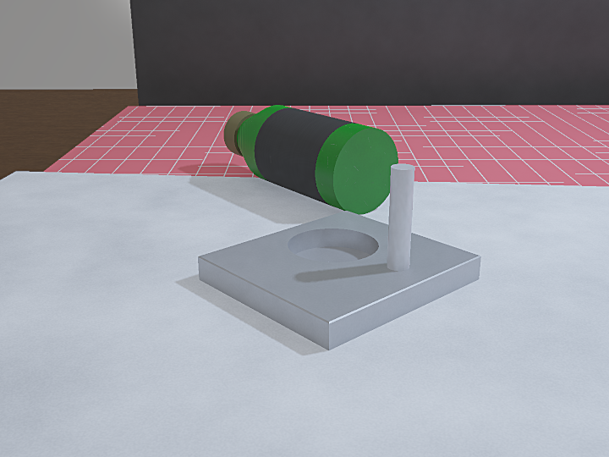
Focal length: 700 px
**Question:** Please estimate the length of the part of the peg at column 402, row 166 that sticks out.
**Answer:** 4.3 centimetres

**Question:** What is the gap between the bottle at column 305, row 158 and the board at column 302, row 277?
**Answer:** 1.4 centimetres

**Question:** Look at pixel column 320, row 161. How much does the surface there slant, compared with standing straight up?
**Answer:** 18 deg

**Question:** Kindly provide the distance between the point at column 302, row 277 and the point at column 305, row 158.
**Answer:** 11.6 centimetres

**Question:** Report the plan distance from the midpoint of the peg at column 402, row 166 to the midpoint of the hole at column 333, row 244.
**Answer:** 3.7 centimetres

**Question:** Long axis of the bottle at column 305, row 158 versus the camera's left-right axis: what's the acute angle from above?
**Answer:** 52 deg

